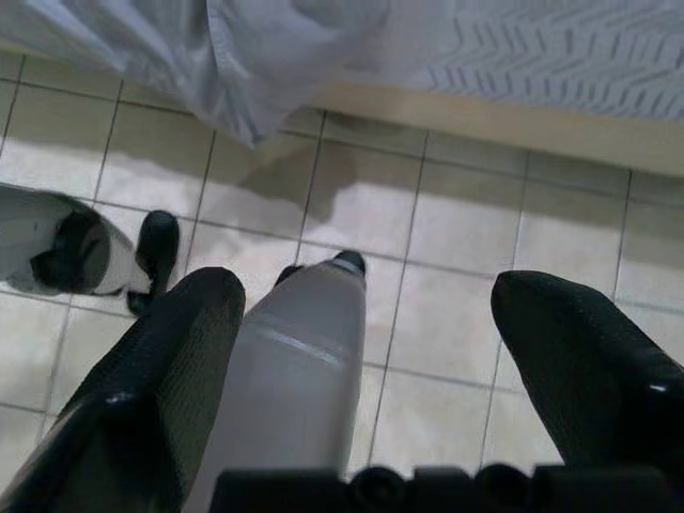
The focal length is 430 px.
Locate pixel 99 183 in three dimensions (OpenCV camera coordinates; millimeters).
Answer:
(-389, -114, 685)

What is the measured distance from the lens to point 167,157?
687 mm

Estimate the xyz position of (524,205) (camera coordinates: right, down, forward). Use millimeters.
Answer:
(288, -78, 690)

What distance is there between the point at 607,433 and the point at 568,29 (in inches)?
16.11

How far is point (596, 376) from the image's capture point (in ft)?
0.21

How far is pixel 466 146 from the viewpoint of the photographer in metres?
0.69

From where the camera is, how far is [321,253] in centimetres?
67.9

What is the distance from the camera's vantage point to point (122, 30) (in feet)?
1.28

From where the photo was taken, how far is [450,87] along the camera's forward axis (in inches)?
18.63

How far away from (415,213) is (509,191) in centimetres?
15.6

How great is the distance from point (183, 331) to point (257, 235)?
0.62 metres

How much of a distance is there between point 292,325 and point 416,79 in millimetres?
375

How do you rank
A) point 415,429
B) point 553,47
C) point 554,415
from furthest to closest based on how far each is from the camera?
1. point 415,429
2. point 553,47
3. point 554,415

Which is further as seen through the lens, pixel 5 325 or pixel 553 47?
pixel 5 325

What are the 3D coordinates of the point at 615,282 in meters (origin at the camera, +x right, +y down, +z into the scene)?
(0.432, 0.044, 0.686)

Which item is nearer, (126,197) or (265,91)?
(265,91)

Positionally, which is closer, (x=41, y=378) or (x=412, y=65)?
(x=412, y=65)

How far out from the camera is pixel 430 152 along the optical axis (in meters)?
0.69

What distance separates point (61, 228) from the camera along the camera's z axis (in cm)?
37.8

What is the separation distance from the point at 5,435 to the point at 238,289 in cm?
80.7

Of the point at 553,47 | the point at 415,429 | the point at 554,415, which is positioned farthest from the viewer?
the point at 415,429

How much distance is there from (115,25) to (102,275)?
23.6 centimetres

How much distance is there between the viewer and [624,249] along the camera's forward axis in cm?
69.0
